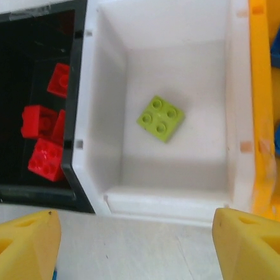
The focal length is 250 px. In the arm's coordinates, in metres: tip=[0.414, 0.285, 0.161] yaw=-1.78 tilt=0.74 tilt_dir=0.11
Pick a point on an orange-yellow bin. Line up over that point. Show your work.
Orange-yellow bin: at (258, 70)
Going straight down, the gripper lands at: (172, 205)
Error right in the picture ≈ 0.063 m
Error up in the picture ≈ 0.083 m
Picture right, in the arm's axes = (cos(yaw), sin(yaw)) = (cos(-1.78), sin(-1.78)) = (-0.208, -0.978)
Picture up, in the arm's axes = (-sin(yaw), cos(yaw)) = (0.978, -0.208)
Move = error right × picture right + error up × picture up = 0.063 × (-0.208, -0.978) + 0.083 × (0.978, -0.208) = (0.068, -0.079) m
New position = tip + move = (0.414, 0.285) + (0.068, -0.079) = (0.482, 0.206) m
Length of the move = √(0.068² + (-0.079)²) = 0.104 m
Lined up before moving (within 0.02 m)? 0.104 ≥ 0.02, so no
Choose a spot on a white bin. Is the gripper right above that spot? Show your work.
White bin: at (185, 45)
Going straight down, the gripper lands at: (172, 205)
Error right in the picture ≈ 0.016 m
Error up in the picture ≈ 0.153 m
Picture right, in the arm's axes = (cos(yaw), sin(yaw)) = (cos(-1.78), sin(-1.78)) = (-0.208, -0.978)
Picture up, in the arm's axes = (-sin(yaw), cos(yaw)) = (0.978, -0.208)
Move = error right × picture right + error up × picture up = 0.016 × (-0.208, -0.978) + 0.153 × (0.978, -0.208) = (0.146, -0.047) m
New position = tip + move = (0.414, 0.285) + (0.146, -0.047) = (0.560, 0.238) m
Length of the move = √(0.146² + (-0.047)²) = 0.153 m
Lined up (within 0.02 m)? 0.153 ≥ 0.02, so no
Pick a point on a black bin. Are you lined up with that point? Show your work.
Black bin: at (27, 14)
Going straight down, the gripper lands at: (172, 205)
Error right in the picture ≈ -0.117 m
Error up in the picture ≈ 0.166 m
Picture right, in the arm's axes = (cos(yaw), sin(yaw)) = (cos(-1.78), sin(-1.78)) = (-0.208, -0.978)
Picture up, in the arm's axes = (-sin(yaw), cos(yaw)) = (0.978, -0.208)
Move = error right × picture right + error up × picture up = -0.117 × (-0.208, -0.978) + 0.166 × (0.978, -0.208) = (0.187, 0.080) m
New position = tip + move = (0.414, 0.285) + (0.187, 0.080) = (0.601, 0.365) m
Length of the move = √(0.187² + 0.080²) = 0.203 m
Lined up (within 0.02 m)? 0.203 ≥ 0.02, so no
